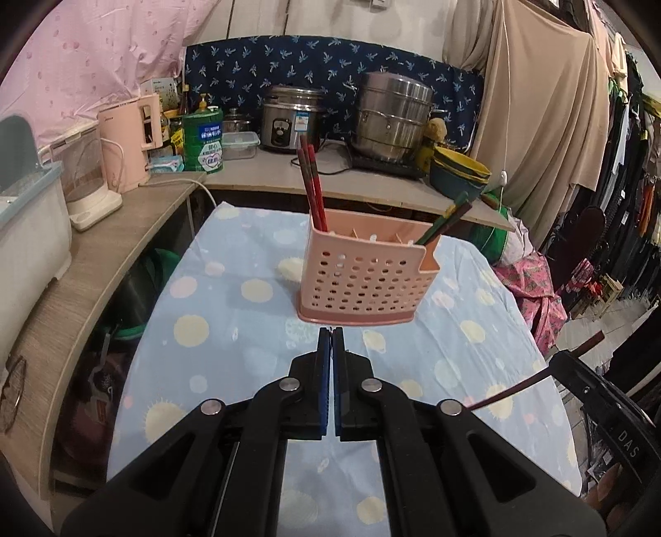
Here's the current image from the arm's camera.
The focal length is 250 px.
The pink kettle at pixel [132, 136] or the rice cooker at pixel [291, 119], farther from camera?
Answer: The rice cooker.
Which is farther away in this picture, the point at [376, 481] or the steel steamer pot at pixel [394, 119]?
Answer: The steel steamer pot at pixel [394, 119].
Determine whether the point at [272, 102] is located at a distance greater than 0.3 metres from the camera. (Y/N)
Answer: Y.
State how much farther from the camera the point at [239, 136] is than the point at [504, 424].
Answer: 0.533 metres.
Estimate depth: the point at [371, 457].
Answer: 0.222 metres.
